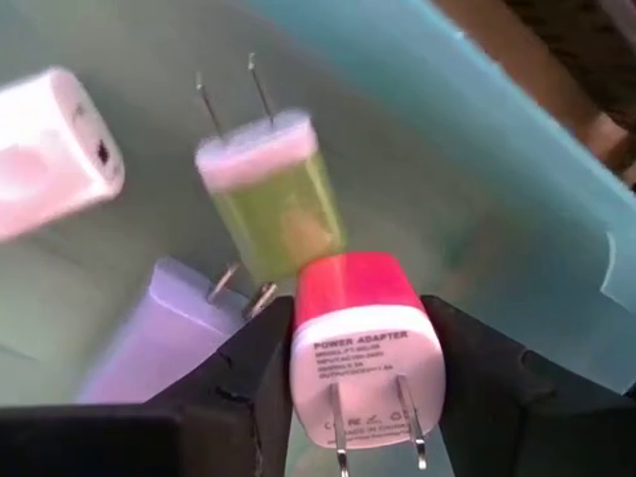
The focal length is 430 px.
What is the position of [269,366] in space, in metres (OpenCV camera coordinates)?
(-0.008, 0.021, 0.070)

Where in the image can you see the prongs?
(410, 410)

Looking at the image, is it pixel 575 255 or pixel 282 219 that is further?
pixel 575 255

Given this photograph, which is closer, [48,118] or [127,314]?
[48,118]

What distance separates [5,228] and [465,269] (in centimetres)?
13.6

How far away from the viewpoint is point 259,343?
0.08m

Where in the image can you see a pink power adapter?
(358, 347)

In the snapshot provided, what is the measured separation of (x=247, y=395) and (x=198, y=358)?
0.06 meters

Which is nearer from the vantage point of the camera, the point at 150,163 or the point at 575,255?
the point at 150,163

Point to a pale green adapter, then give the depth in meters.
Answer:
[269, 199], 0.096 meters

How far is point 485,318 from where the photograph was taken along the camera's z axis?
0.16 meters

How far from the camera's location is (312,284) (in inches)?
3.77

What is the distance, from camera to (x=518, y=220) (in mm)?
149

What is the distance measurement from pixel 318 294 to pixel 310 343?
0.01 m

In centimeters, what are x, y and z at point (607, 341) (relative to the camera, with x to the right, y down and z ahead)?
(9.6, 3.4, 14.0)

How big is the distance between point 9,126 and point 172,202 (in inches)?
1.80

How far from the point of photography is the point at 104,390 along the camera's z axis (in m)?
0.12

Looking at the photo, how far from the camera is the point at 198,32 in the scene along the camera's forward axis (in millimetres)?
110

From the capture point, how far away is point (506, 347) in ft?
0.25

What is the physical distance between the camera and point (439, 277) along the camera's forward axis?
0.15m
